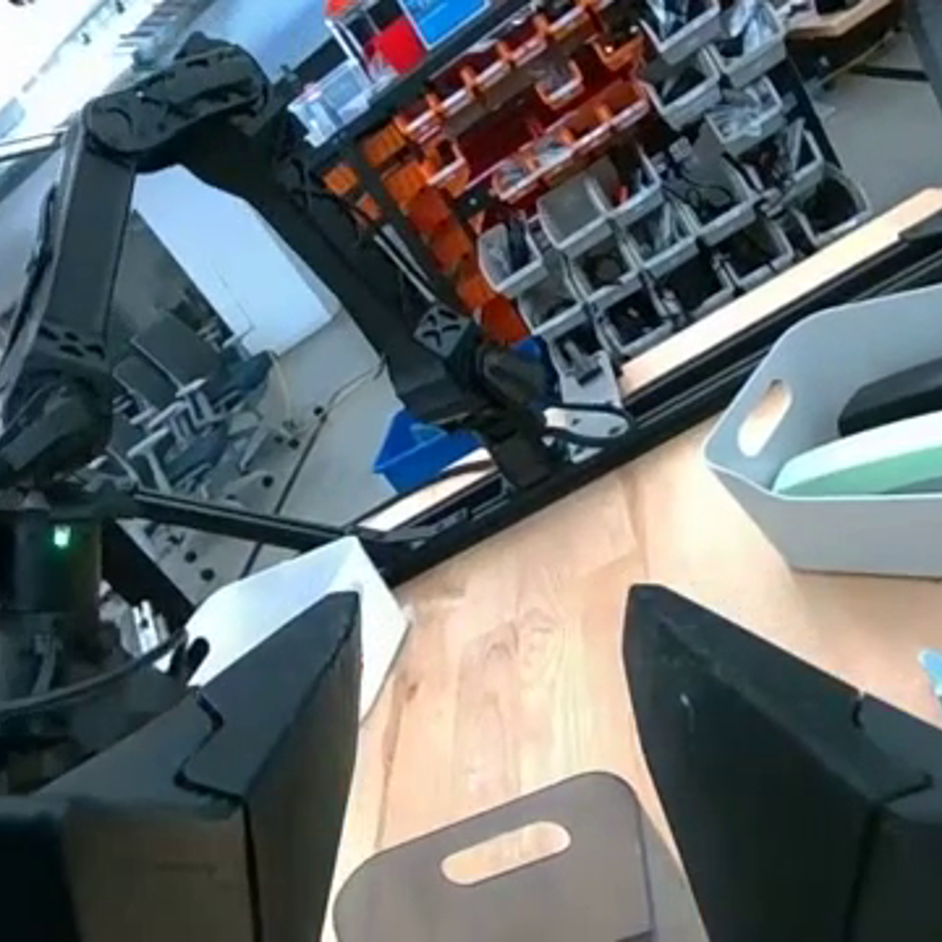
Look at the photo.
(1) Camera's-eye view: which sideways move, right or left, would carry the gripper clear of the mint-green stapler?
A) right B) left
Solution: B)
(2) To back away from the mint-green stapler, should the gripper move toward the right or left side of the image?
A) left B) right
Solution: A)
